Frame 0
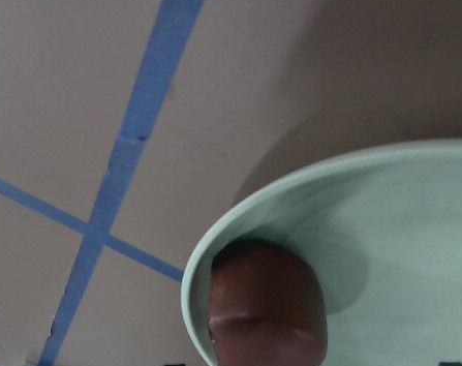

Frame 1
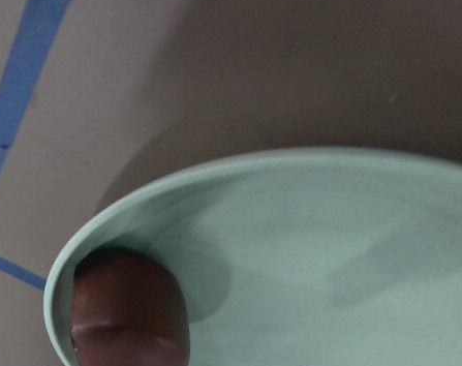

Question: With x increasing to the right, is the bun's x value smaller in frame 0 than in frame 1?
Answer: No.

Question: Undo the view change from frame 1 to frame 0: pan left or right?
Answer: Right.

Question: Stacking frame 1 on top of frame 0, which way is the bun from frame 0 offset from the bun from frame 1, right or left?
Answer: Right.

